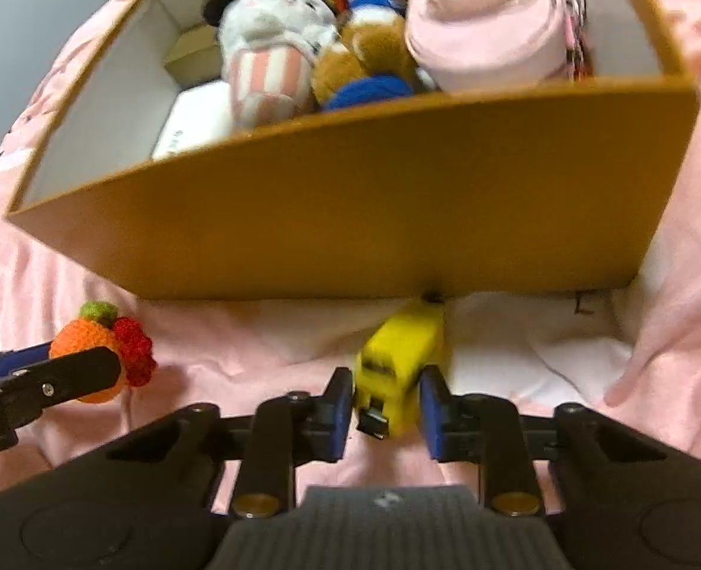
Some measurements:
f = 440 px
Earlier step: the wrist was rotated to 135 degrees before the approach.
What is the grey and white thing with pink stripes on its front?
A plush toy

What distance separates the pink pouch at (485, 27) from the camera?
193 millimetres

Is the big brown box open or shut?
Open

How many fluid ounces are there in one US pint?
16 fluid ounces

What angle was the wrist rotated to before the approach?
135 degrees

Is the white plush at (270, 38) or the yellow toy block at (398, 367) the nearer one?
the yellow toy block

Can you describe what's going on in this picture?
A dark gripper has its two fingers around a yellow object, above a pink and white cloth. Beyond it is an open brown box holding soft toys and other items. A small orange, red and green woolly item is off to the left, by another black gripper-like part.

